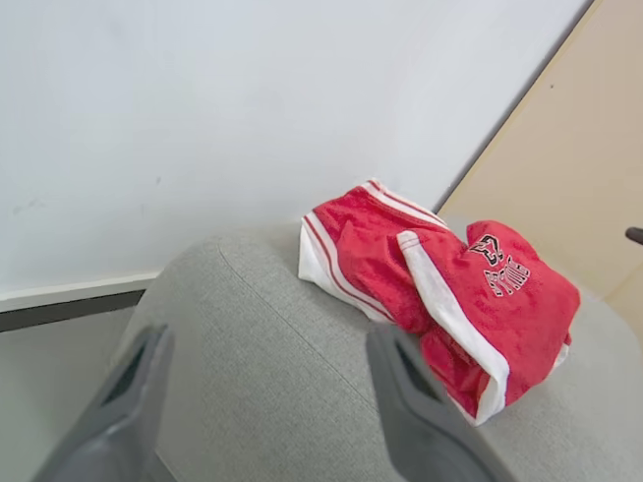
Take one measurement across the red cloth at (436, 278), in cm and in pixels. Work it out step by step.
True size ≈ 24.9 cm
Edge pixels: (341, 197), (548, 373)
Size in pixels = sqrt((548 - 341)^2 + (373 - 197)^2) = 272 px
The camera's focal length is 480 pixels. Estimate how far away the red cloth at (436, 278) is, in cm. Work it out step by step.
Distance from the camera = focal length * true size / size in pixels = 480 * 24.9 / 272 = 43.9 cm
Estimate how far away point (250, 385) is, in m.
0.439
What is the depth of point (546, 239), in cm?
144.5
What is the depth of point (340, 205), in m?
0.492
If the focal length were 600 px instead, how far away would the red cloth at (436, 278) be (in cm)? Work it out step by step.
Distance from the camera = focal length * true size / size in pixels = 600 * 24.9 / 272 = 54.9 cm
